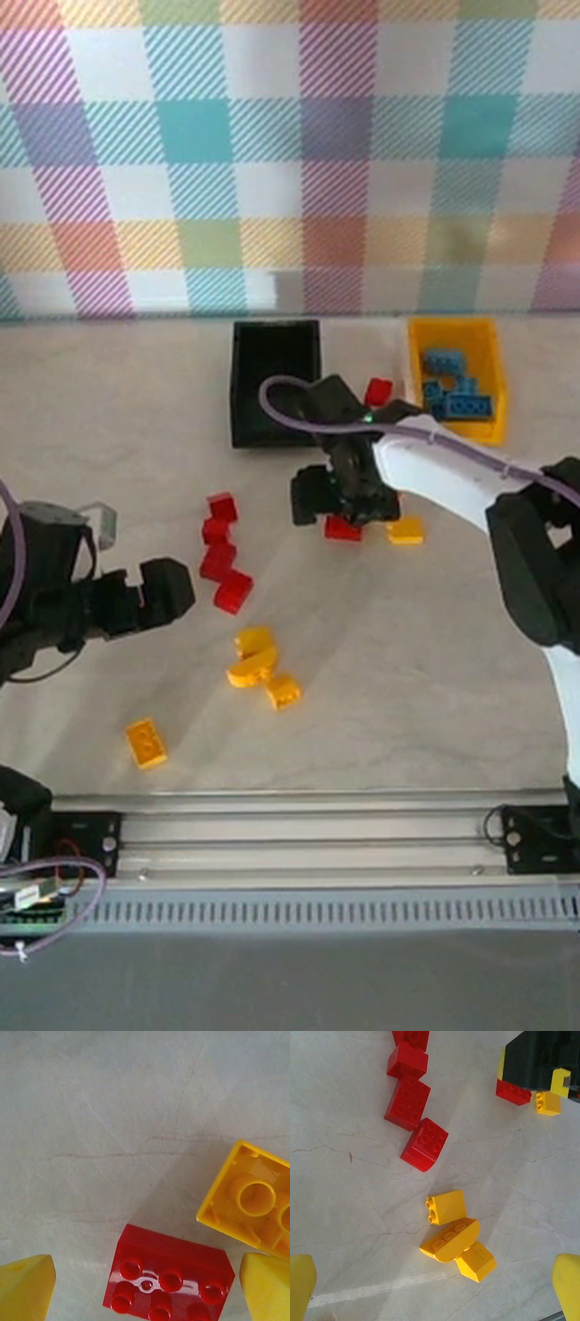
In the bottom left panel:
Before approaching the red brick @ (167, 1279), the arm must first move 0.008 m right and 0.003 m down.
